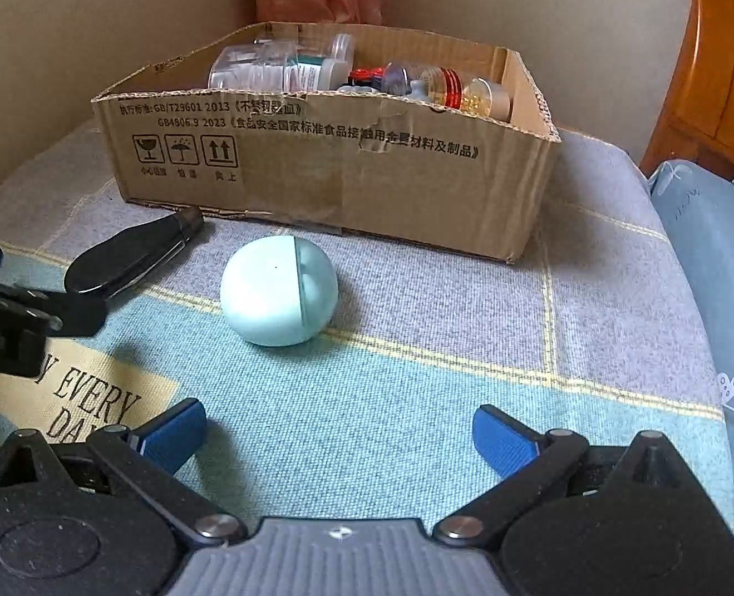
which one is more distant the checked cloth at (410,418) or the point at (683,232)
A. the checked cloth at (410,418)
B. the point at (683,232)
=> B. the point at (683,232)
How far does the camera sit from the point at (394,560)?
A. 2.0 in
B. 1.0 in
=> A. 2.0 in
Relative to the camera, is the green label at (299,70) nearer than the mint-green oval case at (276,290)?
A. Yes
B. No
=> B. No
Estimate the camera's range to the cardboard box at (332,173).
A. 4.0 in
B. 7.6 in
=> B. 7.6 in
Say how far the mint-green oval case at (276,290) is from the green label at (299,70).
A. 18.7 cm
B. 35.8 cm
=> A. 18.7 cm
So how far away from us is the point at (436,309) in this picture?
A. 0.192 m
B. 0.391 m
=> A. 0.192 m
